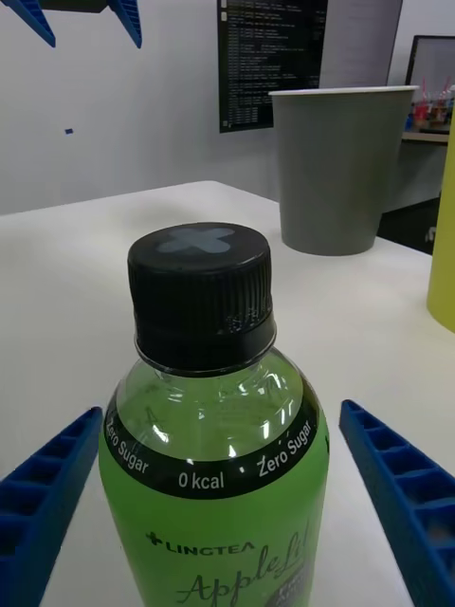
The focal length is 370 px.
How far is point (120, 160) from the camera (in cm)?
174.5
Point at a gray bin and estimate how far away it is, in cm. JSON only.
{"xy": [342, 165], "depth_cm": 50.4}
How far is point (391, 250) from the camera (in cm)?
59.3
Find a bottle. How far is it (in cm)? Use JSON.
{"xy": [218, 418], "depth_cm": 8.0}
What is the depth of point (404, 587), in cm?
19.5
